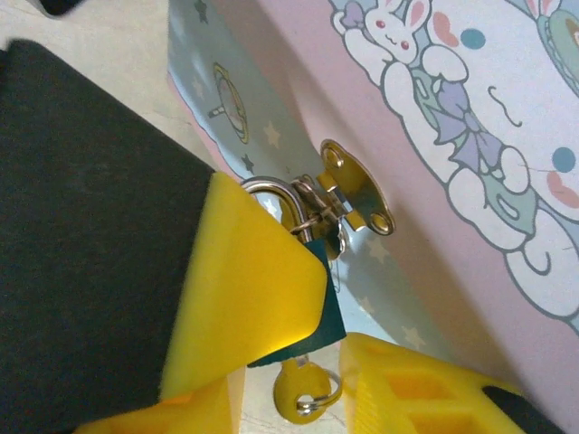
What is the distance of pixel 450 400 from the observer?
0.199 ft

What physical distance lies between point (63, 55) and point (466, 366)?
0.228 meters

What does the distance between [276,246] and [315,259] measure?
0.051 feet

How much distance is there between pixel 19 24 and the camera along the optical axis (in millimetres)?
192

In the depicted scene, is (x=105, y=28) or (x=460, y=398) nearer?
(x=460, y=398)

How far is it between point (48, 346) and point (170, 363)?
0.016 meters

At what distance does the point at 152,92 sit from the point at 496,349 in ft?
0.616

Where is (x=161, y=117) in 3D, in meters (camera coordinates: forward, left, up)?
(0.186, 0.065, 0.053)

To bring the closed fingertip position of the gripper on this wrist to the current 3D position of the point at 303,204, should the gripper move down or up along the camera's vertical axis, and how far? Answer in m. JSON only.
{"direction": "up", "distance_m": 0.039}

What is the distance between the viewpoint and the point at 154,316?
0.051 m

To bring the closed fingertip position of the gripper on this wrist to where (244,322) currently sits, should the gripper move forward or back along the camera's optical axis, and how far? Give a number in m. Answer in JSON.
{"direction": "back", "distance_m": 0.033}

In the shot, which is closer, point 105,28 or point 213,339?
point 213,339

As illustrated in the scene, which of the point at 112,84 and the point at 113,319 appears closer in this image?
the point at 113,319

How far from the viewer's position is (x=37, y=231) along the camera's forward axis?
0.048 m

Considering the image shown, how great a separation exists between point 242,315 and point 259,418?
0.452 feet

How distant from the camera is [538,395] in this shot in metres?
0.061

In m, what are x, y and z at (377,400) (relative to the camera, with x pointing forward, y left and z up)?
(0.060, -0.016, -0.031)

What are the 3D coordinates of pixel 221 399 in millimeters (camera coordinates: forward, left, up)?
(64, 12, -33)

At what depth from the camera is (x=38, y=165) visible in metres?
0.049

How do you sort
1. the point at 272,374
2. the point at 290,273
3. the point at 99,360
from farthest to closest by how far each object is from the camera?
the point at 272,374, the point at 290,273, the point at 99,360

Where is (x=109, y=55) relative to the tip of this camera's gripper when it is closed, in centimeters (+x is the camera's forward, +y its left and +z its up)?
(9.7, 9.6, 12.3)

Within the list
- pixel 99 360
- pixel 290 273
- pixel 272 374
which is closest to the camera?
pixel 99 360

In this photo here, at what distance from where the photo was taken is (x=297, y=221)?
0.332 feet

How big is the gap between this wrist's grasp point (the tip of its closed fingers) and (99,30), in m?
0.198

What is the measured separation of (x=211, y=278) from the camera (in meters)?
0.054

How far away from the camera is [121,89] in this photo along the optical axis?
0.188 m
